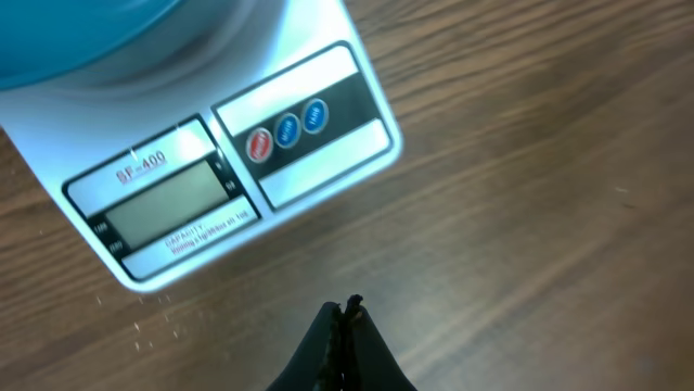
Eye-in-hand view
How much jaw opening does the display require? Roughly 0.020 meters.
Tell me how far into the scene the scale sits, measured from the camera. Roughly 0.155 meters.
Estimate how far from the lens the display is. Roughly 0.159 meters.
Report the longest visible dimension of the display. Roughly 0.050 meters.
